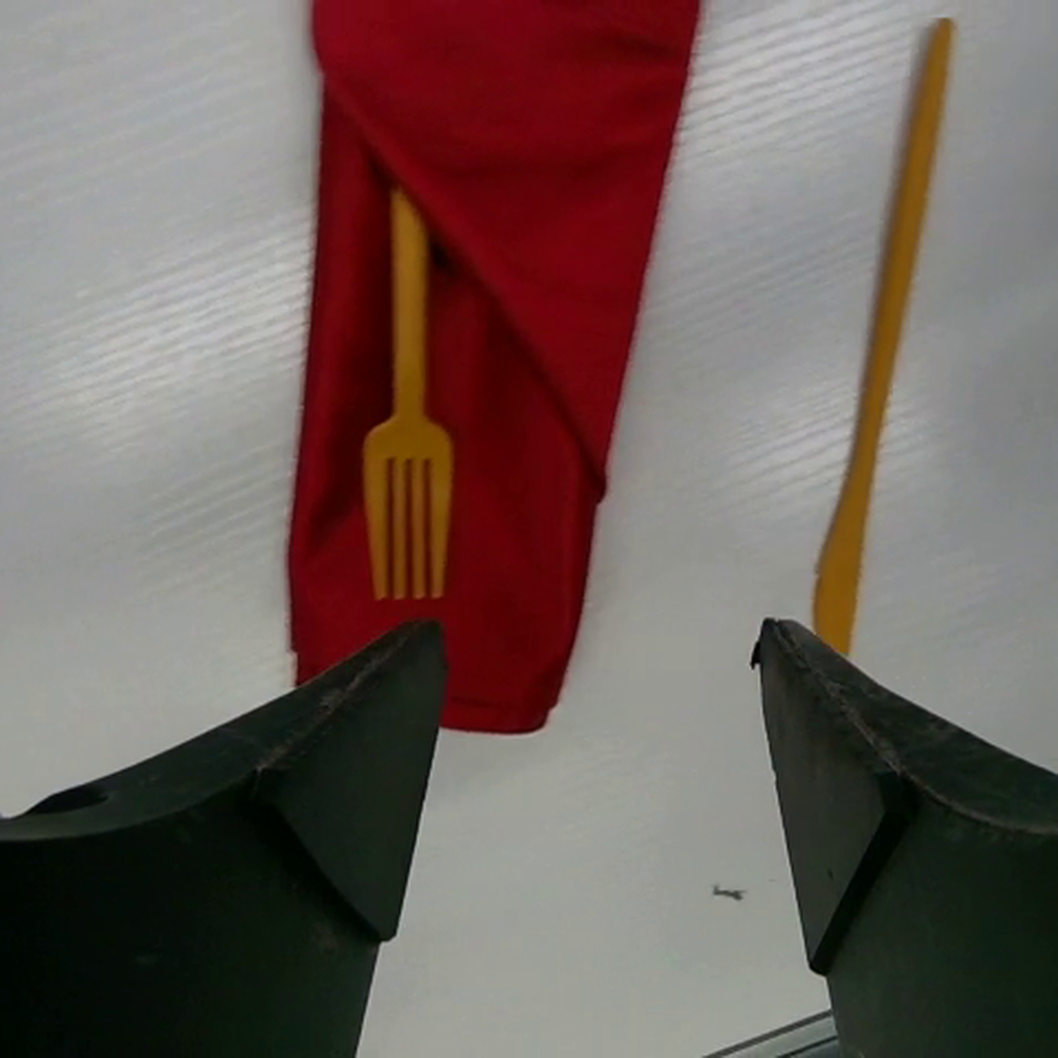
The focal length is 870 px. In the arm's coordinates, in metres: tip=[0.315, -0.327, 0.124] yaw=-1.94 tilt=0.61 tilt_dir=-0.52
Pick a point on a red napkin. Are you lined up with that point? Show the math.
Red napkin: at (519, 115)
Going straight down, the gripper lands at: (578, 509)
Gap right in the picture ≈ -0.012 m
Gap up in the picture ≈ 0.097 m
Picture right, in the arm's axes = (cos(yaw), sin(yaw)) = (cos(-1.94), sin(-1.94)) = (-0.361, -0.933)
Picture up, in the arm's axes = (-sin(yaw), cos(yaw)) = (0.933, -0.361)
Move = gap right × picture right + gap up × picture up = -0.012 × (-0.361, -0.933) + 0.097 × (0.933, -0.361) = (0.095, -0.024) m
Target = tip + move = (0.315, -0.327) + (0.095, -0.024) = (0.410, -0.351) m
Distance to move = √(0.095² + (-0.024)²) = 0.098 m
Lined up (within 0.02 m)? 0.098 ≥ 0.02, so no
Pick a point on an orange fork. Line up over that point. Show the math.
Orange fork: at (404, 450)
Going straight down, the gripper lands at: (578, 509)
Gap right in the picture ≈ -0.046 m
Gap up in the picture ≈ 0.016 m
Picture right, in the arm's axes = (cos(yaw), sin(yaw)) = (cos(-1.94), sin(-1.94)) = (-0.361, -0.933)
Picture up, in the arm's axes = (-sin(yaw), cos(yaw)) = (0.933, -0.361)
Move = gap right × picture right + gap up × picture up = -0.046 × (-0.361, -0.933) + 0.016 × (0.933, -0.361) = (0.032, 0.037) m
Target = tip + move = (0.315, -0.327) + (0.032, 0.037) = (0.347, -0.290) m
Distance to move = √(0.032² + 0.037²) = 0.049 m
Lined up already (within 0.02 m)? 0.049 ≥ 0.02, so no
